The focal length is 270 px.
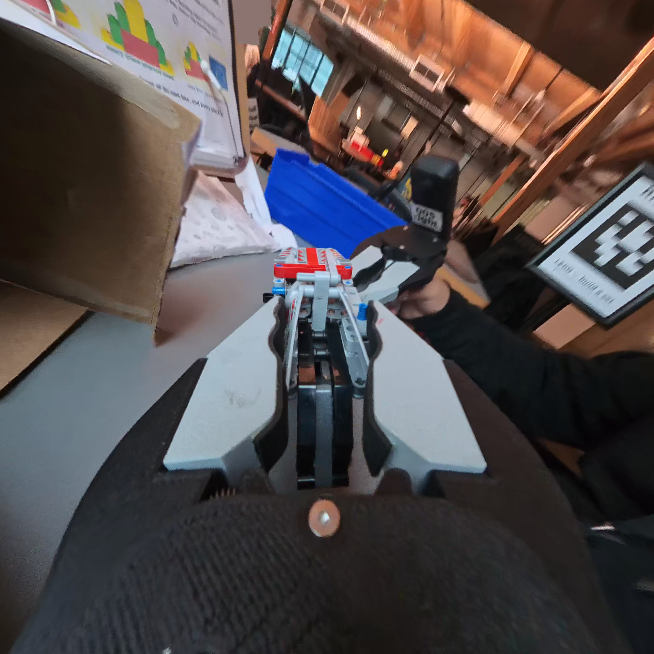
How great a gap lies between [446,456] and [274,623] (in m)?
0.04

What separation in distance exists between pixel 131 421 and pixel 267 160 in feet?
2.71

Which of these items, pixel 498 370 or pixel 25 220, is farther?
pixel 498 370

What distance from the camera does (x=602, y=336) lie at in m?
3.79

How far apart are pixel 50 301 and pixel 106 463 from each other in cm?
16.7

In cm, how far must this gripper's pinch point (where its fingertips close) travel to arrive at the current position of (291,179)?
37.5

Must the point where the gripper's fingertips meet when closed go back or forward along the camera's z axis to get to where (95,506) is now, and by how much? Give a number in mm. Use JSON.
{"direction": "back", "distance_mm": 97}

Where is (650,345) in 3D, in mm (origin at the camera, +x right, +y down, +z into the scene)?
(3939, 231, 3346)

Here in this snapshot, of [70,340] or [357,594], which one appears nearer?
[357,594]

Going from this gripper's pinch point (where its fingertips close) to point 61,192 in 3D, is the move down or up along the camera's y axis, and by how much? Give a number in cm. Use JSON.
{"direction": "up", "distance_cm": 5.3}

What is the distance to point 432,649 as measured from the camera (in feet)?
0.12

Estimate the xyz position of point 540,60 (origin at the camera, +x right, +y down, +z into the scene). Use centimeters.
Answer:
(313.3, -390.6, 402.1)

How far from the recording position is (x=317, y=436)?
11.6 cm

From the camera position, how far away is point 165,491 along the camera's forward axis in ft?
0.19

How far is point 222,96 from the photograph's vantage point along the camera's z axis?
0.32 meters

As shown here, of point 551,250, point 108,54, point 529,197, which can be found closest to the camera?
point 108,54

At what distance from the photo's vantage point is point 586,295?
700mm

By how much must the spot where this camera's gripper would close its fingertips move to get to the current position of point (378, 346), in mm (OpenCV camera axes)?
(19, 22, -52)

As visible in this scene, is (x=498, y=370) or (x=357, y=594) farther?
(x=498, y=370)

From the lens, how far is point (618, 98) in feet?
8.63

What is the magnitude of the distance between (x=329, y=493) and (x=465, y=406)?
136 millimetres

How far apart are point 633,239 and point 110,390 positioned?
1.01m

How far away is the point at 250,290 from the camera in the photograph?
29.8 cm

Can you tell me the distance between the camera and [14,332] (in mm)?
146

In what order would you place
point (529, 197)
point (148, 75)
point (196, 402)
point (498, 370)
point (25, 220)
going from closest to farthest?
point (196, 402) → point (25, 220) → point (148, 75) → point (498, 370) → point (529, 197)

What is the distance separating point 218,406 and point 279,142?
2.870ft

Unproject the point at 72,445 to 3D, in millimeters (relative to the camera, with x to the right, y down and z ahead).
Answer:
(-120, 56, 129)
